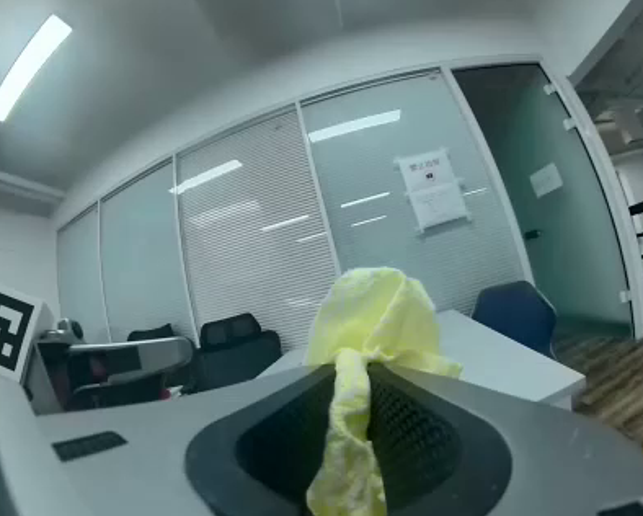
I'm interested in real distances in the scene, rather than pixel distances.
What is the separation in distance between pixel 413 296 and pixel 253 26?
2749mm

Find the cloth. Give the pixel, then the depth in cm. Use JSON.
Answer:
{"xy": [377, 319], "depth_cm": 11.8}

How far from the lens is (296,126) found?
63.40 inches

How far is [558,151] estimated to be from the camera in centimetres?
135.3

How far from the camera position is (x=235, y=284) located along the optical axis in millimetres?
1624

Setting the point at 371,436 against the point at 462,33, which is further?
the point at 462,33

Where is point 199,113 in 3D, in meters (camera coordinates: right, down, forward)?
(-1.054, -1.195, 1.801)

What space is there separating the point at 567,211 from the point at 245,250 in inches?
100.17

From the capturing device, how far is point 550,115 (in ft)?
4.281

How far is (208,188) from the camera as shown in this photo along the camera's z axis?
5.704ft

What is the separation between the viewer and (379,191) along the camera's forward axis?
1445 mm

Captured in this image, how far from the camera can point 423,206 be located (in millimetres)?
1366

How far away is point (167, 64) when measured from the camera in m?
1.848

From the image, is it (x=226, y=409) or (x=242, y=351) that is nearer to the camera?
(x=226, y=409)

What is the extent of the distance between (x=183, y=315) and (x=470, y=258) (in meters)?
1.984

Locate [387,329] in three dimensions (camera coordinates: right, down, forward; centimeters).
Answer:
(3.2, 3.5, 11.6)

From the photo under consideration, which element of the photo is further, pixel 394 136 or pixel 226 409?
pixel 394 136

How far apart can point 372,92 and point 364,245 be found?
110.0cm
